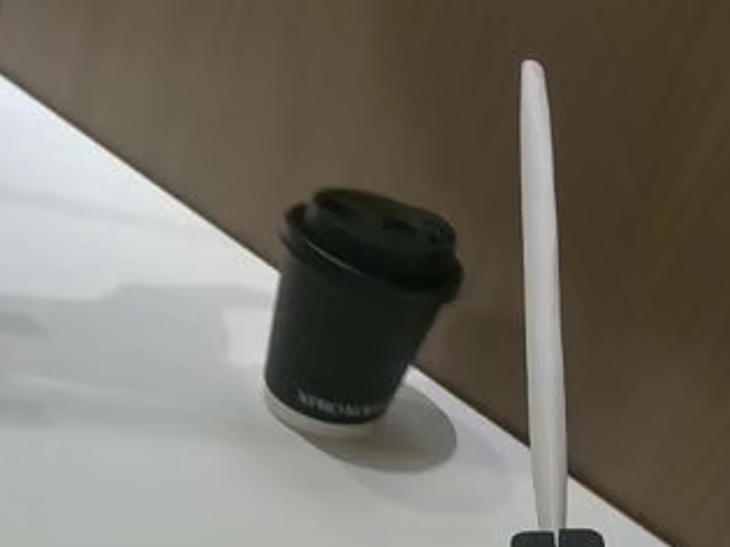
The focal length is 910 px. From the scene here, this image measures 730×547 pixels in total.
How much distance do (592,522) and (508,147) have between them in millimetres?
207

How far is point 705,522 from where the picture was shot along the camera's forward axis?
17.67 inches

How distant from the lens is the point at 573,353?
19.16 inches

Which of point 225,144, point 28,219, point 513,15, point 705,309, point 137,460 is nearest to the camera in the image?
point 137,460

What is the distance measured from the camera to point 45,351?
458mm

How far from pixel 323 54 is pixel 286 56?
3.0cm

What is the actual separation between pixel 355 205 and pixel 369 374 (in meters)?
0.082

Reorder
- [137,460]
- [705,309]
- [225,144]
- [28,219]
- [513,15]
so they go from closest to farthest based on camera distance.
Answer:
[137,460], [705,309], [513,15], [28,219], [225,144]

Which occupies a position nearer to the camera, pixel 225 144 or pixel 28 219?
pixel 28 219

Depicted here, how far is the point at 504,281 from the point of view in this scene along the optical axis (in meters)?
0.510

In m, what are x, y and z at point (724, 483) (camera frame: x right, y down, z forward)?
(0.183, 0.107, 0.440)

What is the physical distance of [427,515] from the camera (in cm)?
42.8

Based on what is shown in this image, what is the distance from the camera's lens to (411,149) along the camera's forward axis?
539 mm

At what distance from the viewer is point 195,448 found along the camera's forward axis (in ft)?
1.388

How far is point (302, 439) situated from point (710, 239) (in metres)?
0.223

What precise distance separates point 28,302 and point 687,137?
0.341 meters

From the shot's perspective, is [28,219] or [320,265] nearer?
[320,265]

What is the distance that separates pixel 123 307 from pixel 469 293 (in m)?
0.190

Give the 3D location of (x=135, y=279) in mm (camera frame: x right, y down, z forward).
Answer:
(-130, 4, 549)

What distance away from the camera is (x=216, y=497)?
0.398 m

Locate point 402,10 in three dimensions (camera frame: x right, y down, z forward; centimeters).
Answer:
(2.3, -14.8, 52.9)

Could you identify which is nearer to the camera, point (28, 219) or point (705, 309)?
point (705, 309)

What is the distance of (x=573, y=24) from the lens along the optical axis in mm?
463
